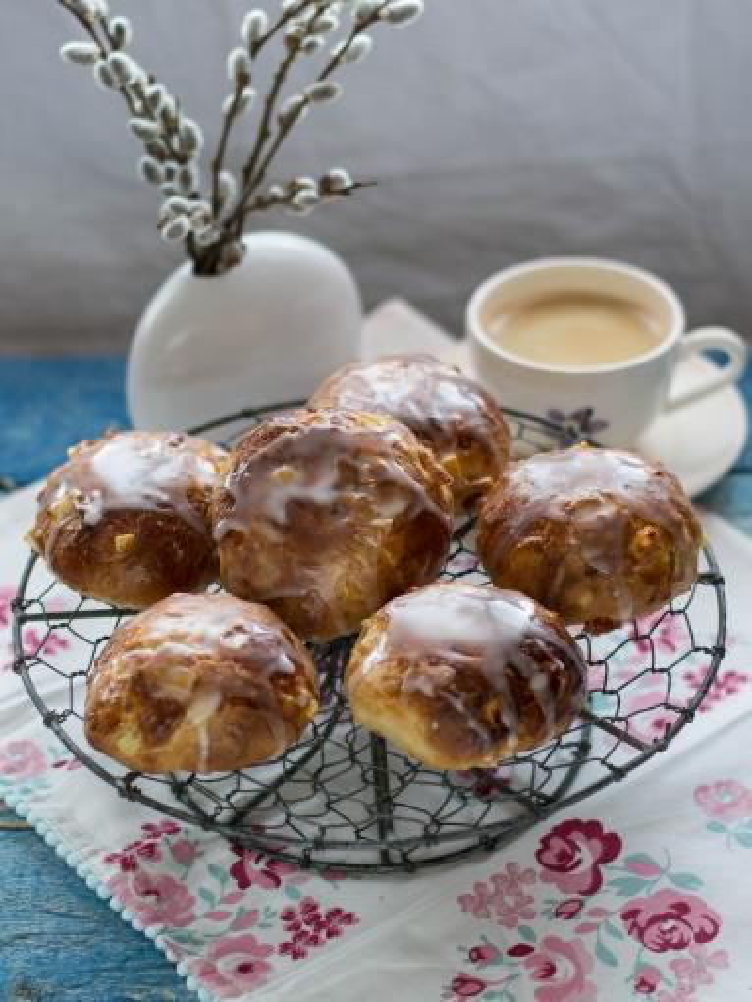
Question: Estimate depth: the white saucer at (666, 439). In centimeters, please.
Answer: 97.3

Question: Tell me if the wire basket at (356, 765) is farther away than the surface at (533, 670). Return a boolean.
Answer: true

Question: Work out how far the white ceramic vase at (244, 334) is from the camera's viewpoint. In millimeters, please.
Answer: 935

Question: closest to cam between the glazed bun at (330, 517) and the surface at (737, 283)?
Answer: glazed bun at (330, 517)

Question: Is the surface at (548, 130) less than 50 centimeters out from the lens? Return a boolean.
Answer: false

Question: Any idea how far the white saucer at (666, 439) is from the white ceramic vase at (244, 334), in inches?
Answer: 8.0

